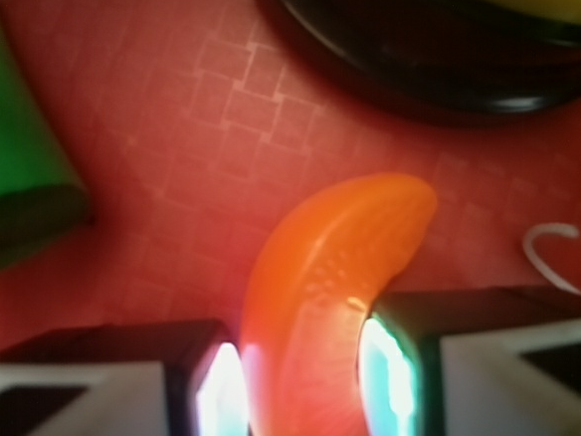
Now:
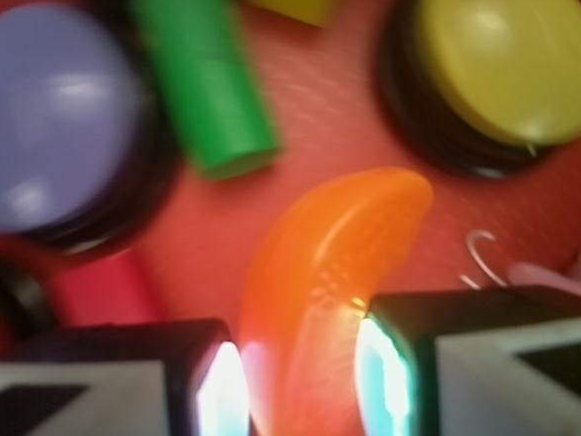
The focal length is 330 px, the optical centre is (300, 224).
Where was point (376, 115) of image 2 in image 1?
[272, 55]
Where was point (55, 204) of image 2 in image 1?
out of view
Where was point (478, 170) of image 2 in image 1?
[508, 102]
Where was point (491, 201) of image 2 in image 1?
[545, 157]
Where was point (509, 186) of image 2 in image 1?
[567, 120]
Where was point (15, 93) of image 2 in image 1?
out of view
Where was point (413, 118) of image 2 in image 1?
[338, 29]
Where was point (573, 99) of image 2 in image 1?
out of view
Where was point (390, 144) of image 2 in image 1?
[316, 103]
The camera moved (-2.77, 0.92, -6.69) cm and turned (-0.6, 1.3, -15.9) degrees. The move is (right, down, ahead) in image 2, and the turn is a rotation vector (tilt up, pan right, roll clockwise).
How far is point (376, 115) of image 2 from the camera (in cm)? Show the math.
Match in image 1: (272, 55)
Lens distortion: small
With the camera's turn undone = (272, 55) rotated by (0.6, -1.3, 15.9) degrees = (313, 48)
Disparity in y = 48 - 115 = -67 px
Pixels from centre = 48 - 224 = -176 px
Depth = (focal length × move down - pixels from centre × move ahead) / disparity = (330 × 0.92 - (-176) × (-6.69)) / (-67) = (303.6 - 1177.44) / (-67) = -873.84 / (-67) = 13.0 cm
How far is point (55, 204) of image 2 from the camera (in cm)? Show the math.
Match in image 1: out of view, so can't triangulate
Depth by eye ≈ 9.1 cm
